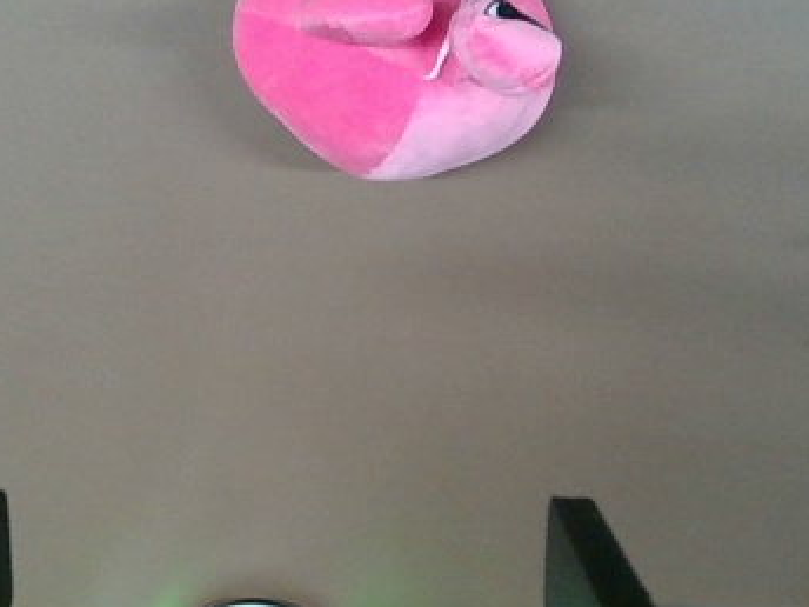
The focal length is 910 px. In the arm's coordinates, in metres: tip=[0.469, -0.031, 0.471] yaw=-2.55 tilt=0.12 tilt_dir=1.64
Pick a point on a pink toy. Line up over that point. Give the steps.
Pink toy: at (393, 48)
Spot straight below the gripper: (360, 174)
Error right in the picture ≈ 0.022 m
Error up in the picture ≈ 0.085 m
Picture right, in the arm's axes = (cos(yaw), sin(yaw)) = (cos(-2.55), sin(-2.55)) = (-0.830, -0.558)
Picture up, in the arm's axes = (-sin(yaw), cos(yaw)) = (0.558, -0.830)
Move = error right × picture right + error up × picture up = 0.022 × (-0.830, -0.558) + 0.085 × (0.558, -0.830) = (0.029, -0.083) m
Goal = tip + move = (0.469, -0.031) + (0.029, -0.083) = (0.498, -0.114) m
Length of the move = √(0.029² + (-0.083)²) = 0.088 m
Already lined up (within 0.02 m)? 0.088 ≥ 0.02, so no
